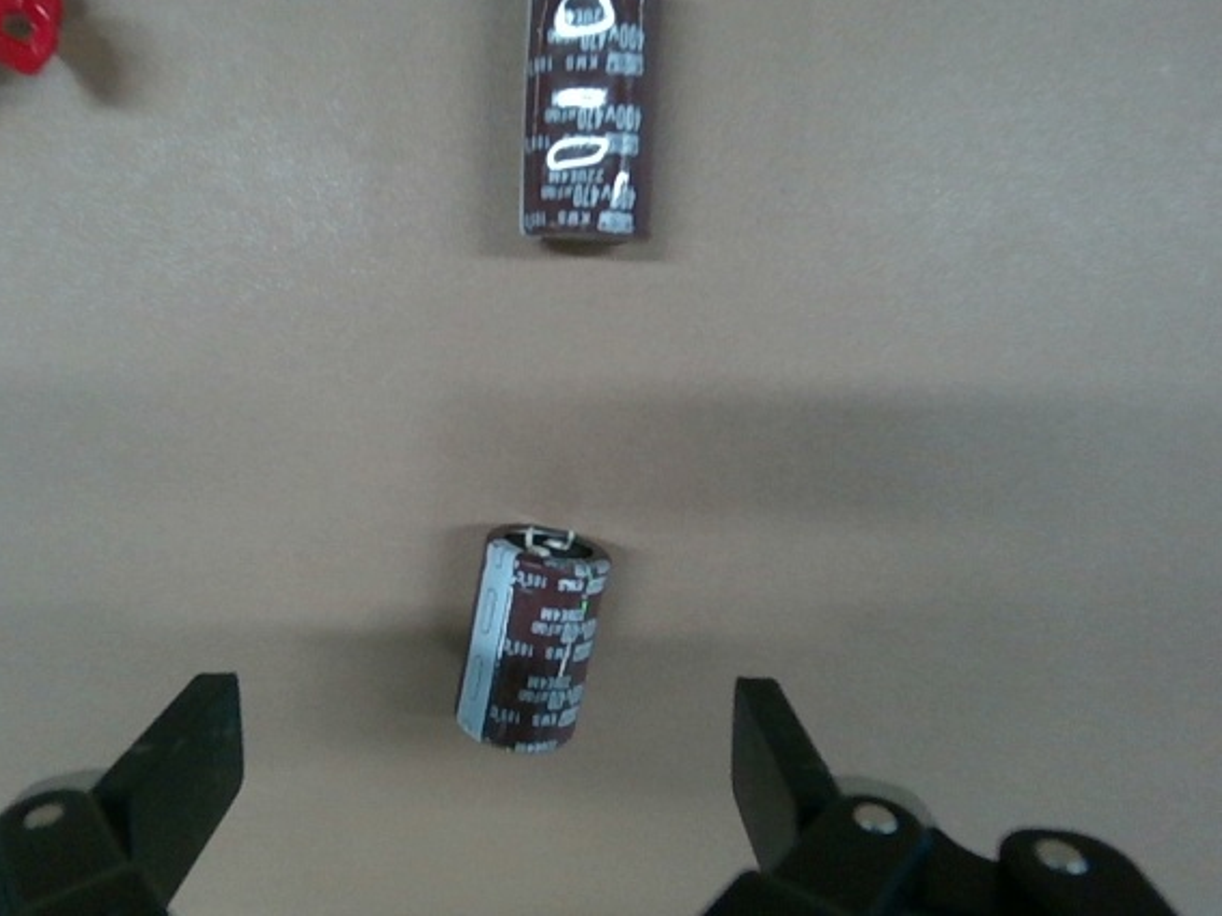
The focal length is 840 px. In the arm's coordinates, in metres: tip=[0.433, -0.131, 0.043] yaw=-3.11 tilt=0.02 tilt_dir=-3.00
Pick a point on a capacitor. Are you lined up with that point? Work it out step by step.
Capacitor: at (544, 576)
Spot straight below the gripper: (491, 673)
Offset right in the image ~ 0.013 m
Offset up in the image ~ 0.023 m
Image right, in the arm's axes = (cos(yaw), sin(yaw)) = (cos(-3.11), sin(-3.11)) = (-1.000, -0.032)
Image up, in the arm's axes = (-sin(yaw), cos(yaw)) = (0.032, -1.000)
Move = offset right * image right + offset up * image up = 0.013 * (-1.000, -0.032) + 0.023 * (0.032, -1.000) = (-0.012, -0.023) m
Goal = tip + move = (0.433, -0.131) + (-0.012, -0.023) = (0.421, -0.154) m
Distance to move = sqrt((-0.012)**2 + (-0.023)**2) = 0.026 m
Lined up (within 0.02 m)? 0.026 >= 0.02, so no
